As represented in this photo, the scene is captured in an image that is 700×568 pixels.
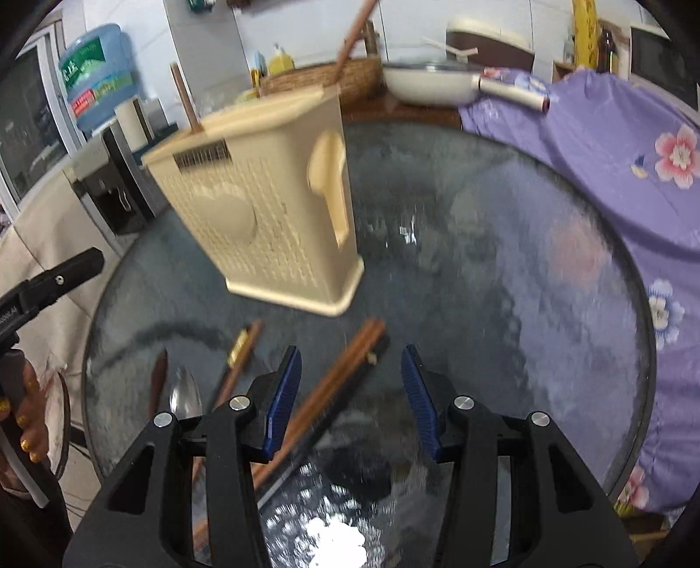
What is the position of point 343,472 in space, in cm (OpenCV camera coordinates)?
(-0.4, 12.1, 13.9)

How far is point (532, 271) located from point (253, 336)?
0.26 meters

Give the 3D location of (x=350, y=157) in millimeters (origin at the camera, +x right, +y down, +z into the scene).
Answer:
(0, -210, 418)

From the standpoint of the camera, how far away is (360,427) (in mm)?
158

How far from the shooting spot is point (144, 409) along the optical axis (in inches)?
7.03

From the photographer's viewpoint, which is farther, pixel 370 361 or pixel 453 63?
pixel 453 63

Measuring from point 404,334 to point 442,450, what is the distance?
0.448ft

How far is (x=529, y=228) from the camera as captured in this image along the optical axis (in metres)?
0.25

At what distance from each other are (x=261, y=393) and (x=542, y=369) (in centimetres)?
19.1

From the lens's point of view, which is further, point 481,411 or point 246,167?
point 246,167

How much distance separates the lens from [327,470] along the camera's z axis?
141 millimetres

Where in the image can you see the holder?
[271, 218]

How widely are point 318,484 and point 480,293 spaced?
7.55 inches

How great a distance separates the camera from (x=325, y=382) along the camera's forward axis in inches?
6.80

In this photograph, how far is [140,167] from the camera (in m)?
0.60

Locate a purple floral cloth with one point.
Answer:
(612, 144)

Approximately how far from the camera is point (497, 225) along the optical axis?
0.26 meters

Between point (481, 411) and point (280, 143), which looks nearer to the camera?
point (481, 411)

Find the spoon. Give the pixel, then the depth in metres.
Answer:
(186, 396), 0.167 metres

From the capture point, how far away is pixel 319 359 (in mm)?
195
